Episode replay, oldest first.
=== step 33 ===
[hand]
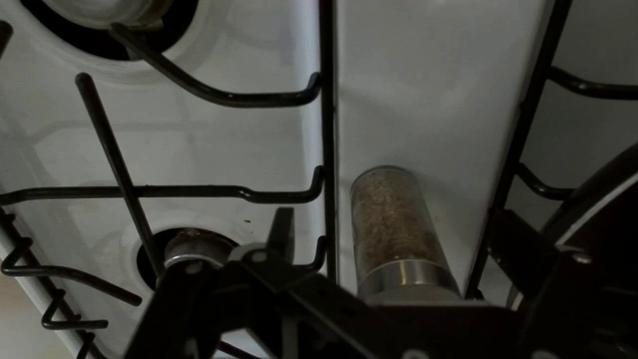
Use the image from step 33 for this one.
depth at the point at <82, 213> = 279 millimetres
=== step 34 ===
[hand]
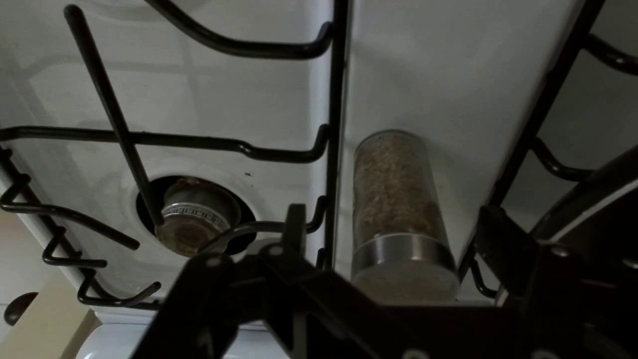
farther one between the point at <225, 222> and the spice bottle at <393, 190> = the point at <225, 222>
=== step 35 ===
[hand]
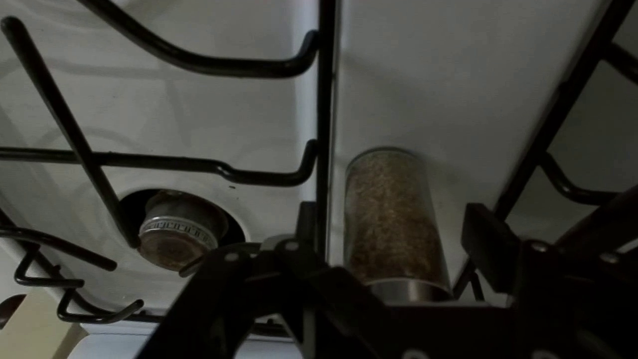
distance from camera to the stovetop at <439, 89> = 163 millimetres
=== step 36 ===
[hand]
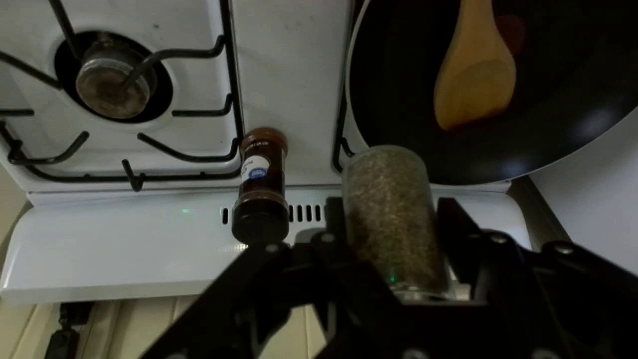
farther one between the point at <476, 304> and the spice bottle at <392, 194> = the spice bottle at <392, 194>
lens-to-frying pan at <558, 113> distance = 332 millimetres
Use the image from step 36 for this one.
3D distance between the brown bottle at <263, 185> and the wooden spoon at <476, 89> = 205 millimetres
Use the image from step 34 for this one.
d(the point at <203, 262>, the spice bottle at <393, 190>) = 94 millimetres
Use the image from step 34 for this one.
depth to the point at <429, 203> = 168 millimetres
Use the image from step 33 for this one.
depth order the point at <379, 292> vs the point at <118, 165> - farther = the point at <118, 165>
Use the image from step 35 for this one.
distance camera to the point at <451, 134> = 180 millimetres
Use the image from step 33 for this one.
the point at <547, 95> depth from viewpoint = 209 millimetres
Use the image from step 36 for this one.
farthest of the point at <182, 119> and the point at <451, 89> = the point at <182, 119>
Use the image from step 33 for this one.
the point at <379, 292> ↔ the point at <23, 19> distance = 233 millimetres
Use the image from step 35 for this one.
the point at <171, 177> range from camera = 250 millimetres
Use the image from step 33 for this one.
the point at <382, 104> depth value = 197 millimetres
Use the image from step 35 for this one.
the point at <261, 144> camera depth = 225 millimetres
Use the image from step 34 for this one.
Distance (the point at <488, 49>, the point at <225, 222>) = 224 millimetres
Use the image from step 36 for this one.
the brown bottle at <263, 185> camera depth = 331 millimetres
